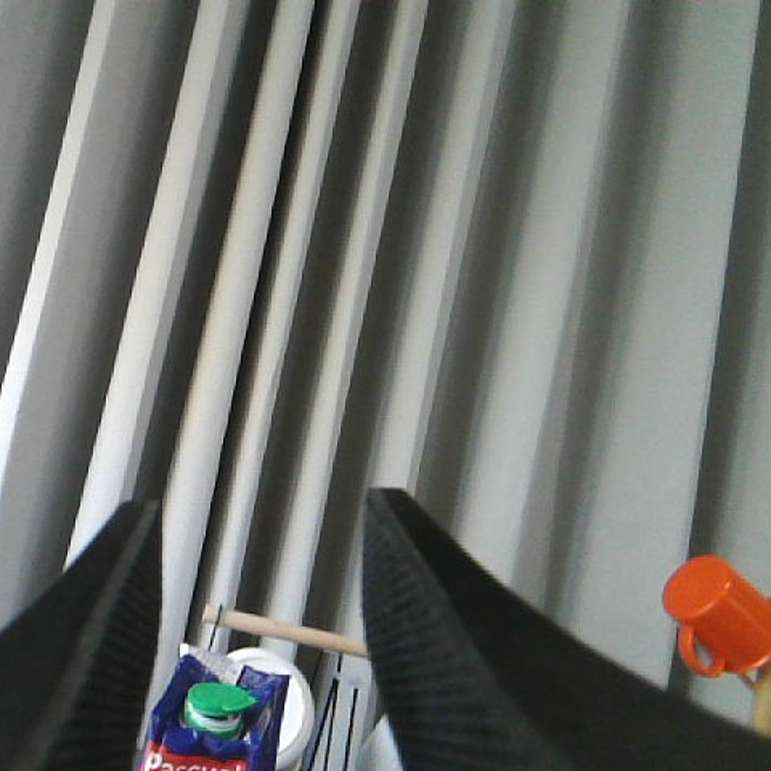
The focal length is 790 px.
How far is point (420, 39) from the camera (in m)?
0.865
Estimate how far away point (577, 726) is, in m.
0.065
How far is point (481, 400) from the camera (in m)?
0.857
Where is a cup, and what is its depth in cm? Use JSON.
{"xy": [728, 619], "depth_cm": 66.2}
